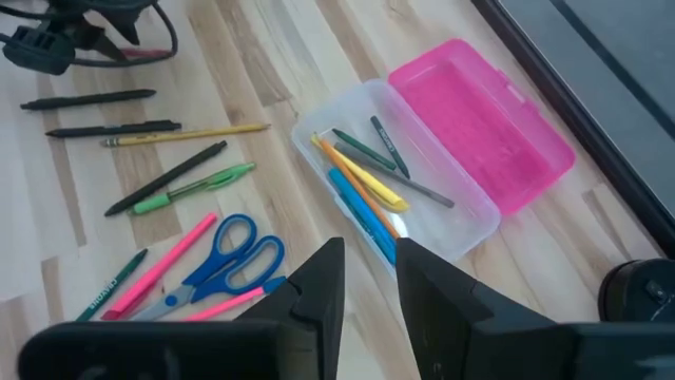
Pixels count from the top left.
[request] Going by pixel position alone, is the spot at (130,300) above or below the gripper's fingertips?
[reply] below
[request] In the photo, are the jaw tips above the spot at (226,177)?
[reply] no
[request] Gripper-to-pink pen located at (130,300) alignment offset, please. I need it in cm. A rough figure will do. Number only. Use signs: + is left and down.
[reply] [+21, +15]
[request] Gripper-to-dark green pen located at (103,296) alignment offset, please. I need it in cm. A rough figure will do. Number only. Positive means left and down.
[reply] [+24, +15]
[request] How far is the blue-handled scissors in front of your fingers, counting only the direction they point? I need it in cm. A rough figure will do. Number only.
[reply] 19
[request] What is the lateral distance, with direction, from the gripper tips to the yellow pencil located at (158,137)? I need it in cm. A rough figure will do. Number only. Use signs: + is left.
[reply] +22
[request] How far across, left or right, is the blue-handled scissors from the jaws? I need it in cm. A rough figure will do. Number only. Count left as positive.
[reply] +14
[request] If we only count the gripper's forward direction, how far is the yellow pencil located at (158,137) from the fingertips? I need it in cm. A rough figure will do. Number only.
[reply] 29
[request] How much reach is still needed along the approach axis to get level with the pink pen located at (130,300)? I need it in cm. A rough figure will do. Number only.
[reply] 17
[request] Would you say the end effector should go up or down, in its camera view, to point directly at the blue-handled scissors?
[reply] down
